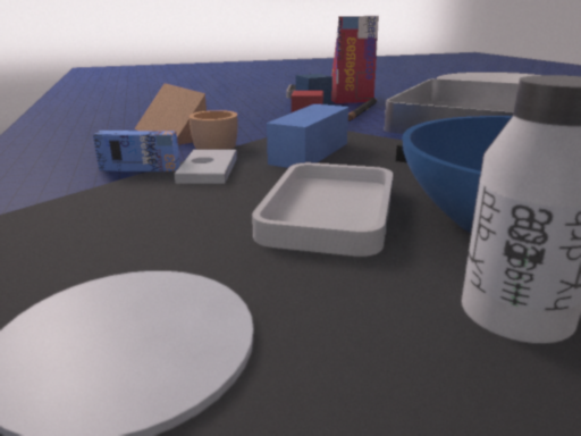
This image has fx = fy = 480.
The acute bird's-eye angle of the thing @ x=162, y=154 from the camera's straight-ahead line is 86°.
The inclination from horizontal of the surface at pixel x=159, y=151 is 90°.
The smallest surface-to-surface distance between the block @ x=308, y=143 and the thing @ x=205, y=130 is 5 cm.
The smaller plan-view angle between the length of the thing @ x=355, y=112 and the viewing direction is 23°.
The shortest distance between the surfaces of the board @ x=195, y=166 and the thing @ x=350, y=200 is 5 cm.
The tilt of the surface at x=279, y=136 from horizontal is 90°.
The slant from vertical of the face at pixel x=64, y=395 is 90°.
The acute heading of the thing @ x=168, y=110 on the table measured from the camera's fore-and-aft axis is 37°.
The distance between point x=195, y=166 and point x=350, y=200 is 13 cm.
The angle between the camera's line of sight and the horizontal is 23°.
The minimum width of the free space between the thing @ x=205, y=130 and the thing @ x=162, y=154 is 5 cm.
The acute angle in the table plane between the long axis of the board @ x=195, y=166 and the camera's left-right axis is 88°.
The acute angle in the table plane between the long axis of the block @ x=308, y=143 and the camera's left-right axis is 63°.
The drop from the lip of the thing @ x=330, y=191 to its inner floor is 1 cm.
